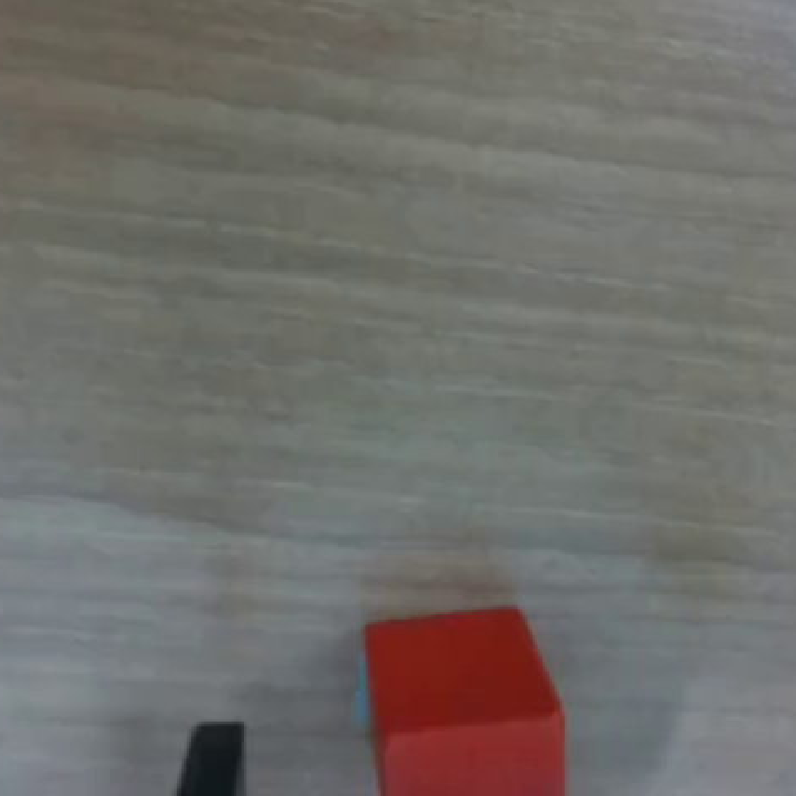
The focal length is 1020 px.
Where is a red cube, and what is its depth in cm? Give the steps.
Pixel: (467, 708)
Edges: (373, 713), (558, 700)
Size in the image = sqrt((558 - 373)**2 + (713 - 700)**2) = 185 px
Real size ~ 2.6 cm
Distance from the camera = focal length * real size / size in the image = 1020 * 2.6 / 185 = 14.3 cm
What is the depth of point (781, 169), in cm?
13.9
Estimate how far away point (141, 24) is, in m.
0.127
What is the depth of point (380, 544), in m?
0.158
